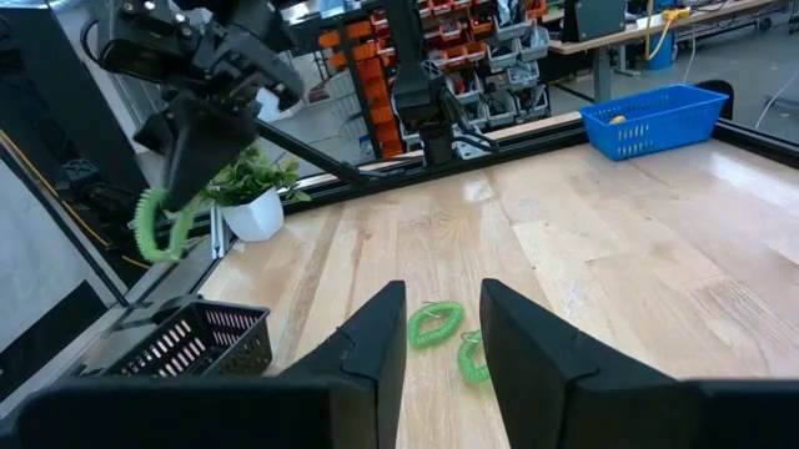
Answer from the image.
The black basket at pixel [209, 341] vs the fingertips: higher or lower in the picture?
Lower.
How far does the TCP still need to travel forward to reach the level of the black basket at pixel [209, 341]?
About 9.5in.
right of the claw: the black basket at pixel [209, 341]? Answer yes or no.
No.
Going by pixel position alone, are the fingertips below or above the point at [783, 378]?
Above.
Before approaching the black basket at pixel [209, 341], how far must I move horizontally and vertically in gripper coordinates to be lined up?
8.1in left / 7.7in down.
